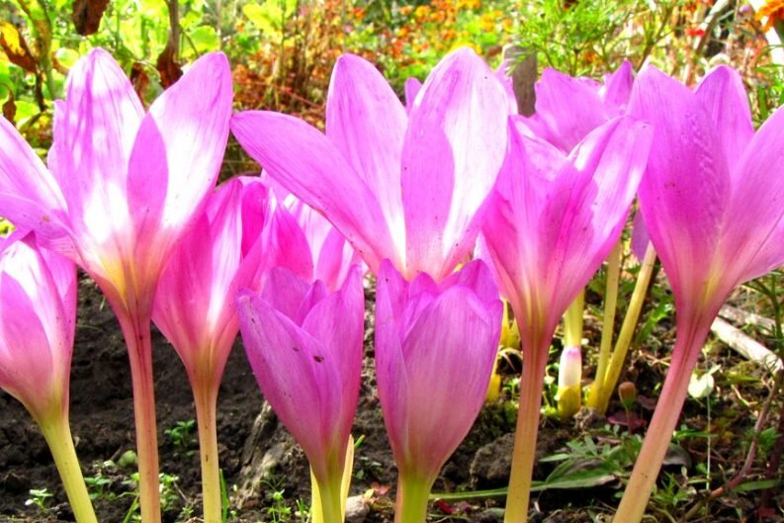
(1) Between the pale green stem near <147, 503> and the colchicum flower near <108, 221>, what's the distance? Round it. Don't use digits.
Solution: three inches
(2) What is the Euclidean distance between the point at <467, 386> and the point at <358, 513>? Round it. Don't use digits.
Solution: seven inches
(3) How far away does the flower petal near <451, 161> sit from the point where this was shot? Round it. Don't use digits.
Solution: thirteen inches
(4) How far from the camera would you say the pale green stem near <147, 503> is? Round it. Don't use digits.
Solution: fourteen inches
